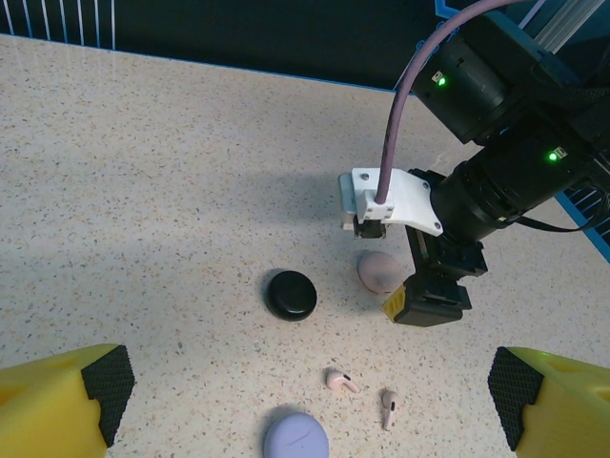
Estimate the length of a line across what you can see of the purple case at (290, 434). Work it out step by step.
Real size ≈ 4.7 cm
Endpoints: (265, 434), (326, 434)
Size in pixels = 326 − 265 = 61 px
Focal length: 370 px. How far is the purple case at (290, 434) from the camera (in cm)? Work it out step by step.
Distance from the camera = focal length × real size ÷ size in pixels = 370 × 4.7 ÷ 61 = 28.5 cm
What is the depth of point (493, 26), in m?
0.22
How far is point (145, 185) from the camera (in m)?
0.38
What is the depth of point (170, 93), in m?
0.48
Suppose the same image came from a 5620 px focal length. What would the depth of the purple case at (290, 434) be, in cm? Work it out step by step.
Distance from the camera = focal length × real size ÷ size in pixels = 5620 × 4.7 ÷ 61 = 433.0 cm
